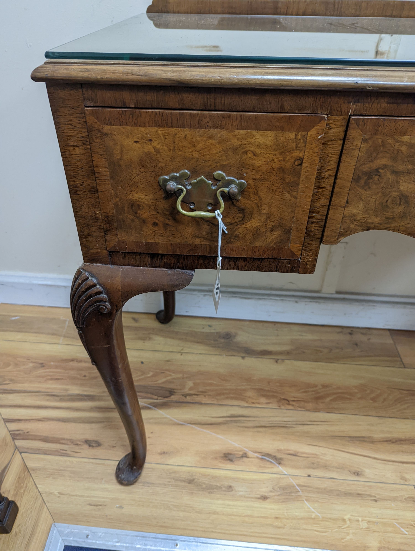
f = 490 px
Can you estimate how wide the carved shell motif actually is?
5.2 cm
Give me a length estimate for the white string tie.
6.8 cm
I'd like the real length of the brass drawer handle near (x=202, y=192), please.
9.7 cm
Which one is less deep in the scene, the brass drawer handle near (x=202, y=192) or the front cabriole leg near (x=110, y=341)?
the brass drawer handle
